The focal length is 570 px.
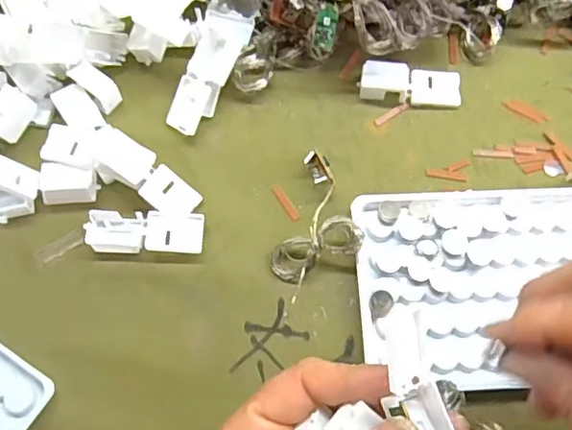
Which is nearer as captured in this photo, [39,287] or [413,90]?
[39,287]

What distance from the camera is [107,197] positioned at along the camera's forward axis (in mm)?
288

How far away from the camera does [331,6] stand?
0.924 feet

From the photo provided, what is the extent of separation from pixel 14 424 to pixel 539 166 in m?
0.285

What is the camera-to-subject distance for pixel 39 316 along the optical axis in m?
0.268

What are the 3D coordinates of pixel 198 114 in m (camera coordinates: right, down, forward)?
(-0.045, -0.052, 0.295)

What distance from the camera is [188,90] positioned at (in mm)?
295

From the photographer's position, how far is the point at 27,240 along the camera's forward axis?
0.283m

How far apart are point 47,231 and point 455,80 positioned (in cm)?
22.9

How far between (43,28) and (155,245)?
0.113 metres

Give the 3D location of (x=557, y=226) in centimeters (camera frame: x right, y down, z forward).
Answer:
(13.5, 0.5, 28.4)

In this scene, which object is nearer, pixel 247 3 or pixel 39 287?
pixel 39 287

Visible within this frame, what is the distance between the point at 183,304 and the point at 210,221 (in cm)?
4.3

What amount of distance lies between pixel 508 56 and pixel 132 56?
21.0 centimetres

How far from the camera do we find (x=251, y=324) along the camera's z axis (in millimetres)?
273

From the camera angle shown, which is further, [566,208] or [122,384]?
[566,208]

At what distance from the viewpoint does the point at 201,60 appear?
0.295 metres

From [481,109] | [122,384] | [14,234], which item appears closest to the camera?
[122,384]

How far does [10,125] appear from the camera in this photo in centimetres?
29.1

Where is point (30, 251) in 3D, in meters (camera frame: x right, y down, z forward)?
(-0.126, 0.018, 0.281)

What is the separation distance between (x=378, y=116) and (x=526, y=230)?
9.6 centimetres

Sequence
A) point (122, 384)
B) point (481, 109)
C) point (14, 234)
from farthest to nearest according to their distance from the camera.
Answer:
point (481, 109)
point (14, 234)
point (122, 384)

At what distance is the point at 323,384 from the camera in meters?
0.213
